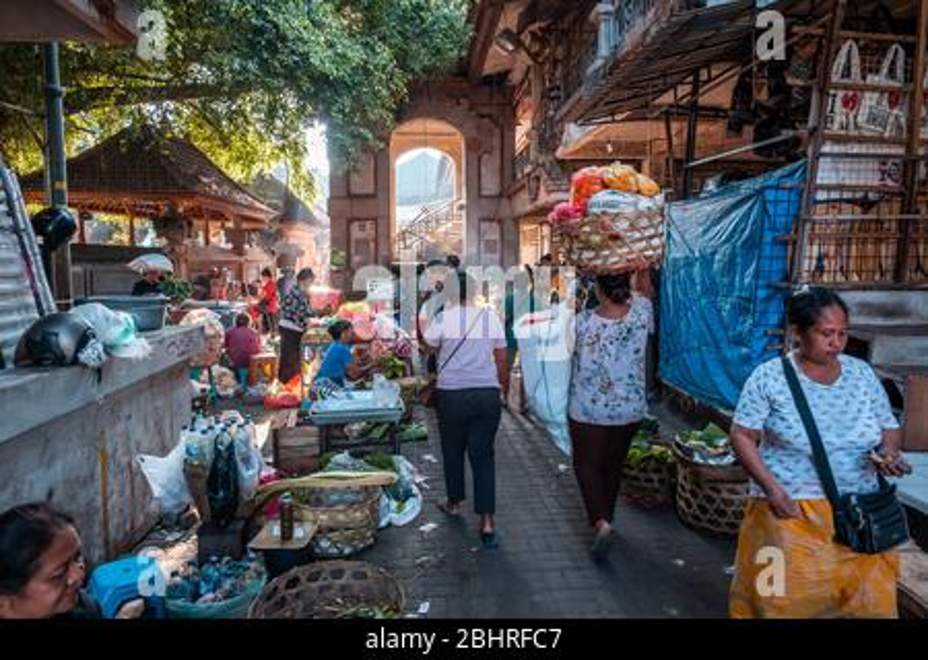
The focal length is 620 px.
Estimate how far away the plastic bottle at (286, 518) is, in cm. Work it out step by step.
Opposite edges: (286, 493), (287, 541)
True span: about 30.5 cm
Span in pixels = sqrt((287 - 286)^2 + (541 - 493)^2) = 48 px
Distance = focal length * true span / span in pixels = 620 * 30.5 / 48 = 394.0 cm
